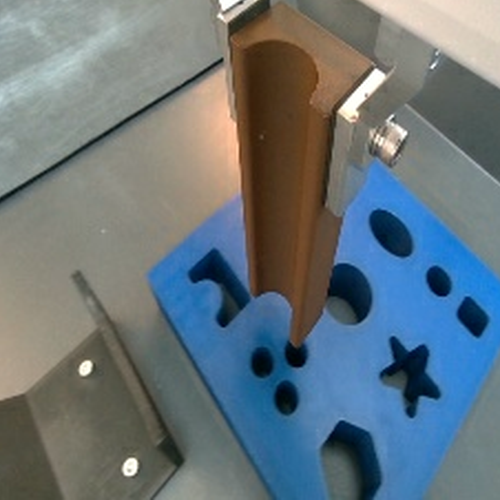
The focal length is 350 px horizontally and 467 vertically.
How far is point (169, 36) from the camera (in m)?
0.454
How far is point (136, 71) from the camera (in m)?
0.436
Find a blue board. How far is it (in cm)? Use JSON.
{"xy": [417, 308], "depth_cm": 28.4}
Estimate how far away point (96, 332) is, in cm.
30.7
